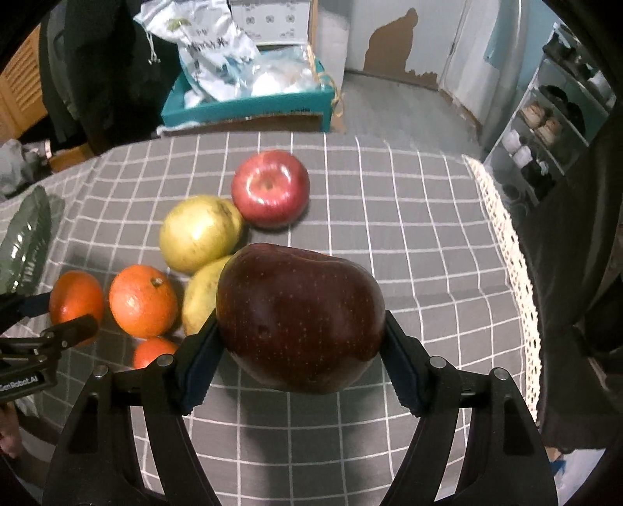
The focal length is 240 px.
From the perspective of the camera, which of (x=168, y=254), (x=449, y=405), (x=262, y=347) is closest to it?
(x=449, y=405)

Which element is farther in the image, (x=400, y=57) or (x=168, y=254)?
(x=400, y=57)

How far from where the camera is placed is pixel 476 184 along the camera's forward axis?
0.252 m

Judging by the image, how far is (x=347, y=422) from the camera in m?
0.159

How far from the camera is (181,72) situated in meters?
0.434

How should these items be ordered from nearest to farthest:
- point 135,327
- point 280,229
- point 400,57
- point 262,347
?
point 262,347
point 135,327
point 280,229
point 400,57

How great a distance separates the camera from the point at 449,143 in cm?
94.3

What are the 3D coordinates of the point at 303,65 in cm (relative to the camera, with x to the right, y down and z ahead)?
(0.4, -36.9, 37.0)

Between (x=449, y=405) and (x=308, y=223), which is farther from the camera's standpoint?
(x=308, y=223)

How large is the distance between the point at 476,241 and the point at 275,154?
0.799ft

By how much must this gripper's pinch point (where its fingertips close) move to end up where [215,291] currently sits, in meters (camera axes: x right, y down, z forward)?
(-0.059, -0.010, 0.024)

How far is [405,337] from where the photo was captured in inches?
3.31

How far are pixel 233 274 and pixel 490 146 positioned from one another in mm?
1466

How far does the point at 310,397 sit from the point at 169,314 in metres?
0.132

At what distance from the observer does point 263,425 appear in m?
0.155

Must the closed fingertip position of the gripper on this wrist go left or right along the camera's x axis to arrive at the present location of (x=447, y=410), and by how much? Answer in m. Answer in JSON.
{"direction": "right", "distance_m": 0.039}

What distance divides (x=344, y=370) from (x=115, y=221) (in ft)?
0.990

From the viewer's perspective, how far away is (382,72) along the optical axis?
1213 millimetres

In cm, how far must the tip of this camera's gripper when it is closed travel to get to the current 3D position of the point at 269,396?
9.5

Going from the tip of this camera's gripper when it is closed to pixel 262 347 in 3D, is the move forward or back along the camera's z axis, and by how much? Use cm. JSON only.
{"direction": "back", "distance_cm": 5.1}

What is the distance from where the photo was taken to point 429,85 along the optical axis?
1.238 meters

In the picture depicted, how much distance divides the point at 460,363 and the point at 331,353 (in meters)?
0.190

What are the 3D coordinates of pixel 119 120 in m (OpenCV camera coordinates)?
(-0.518, -0.374, 0.460)

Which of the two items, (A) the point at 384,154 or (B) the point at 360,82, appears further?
(B) the point at 360,82

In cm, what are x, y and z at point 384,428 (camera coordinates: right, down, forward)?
(7.0, 15.0, 15.5)

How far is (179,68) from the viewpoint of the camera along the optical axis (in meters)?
0.422

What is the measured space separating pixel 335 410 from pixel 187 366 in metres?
0.150
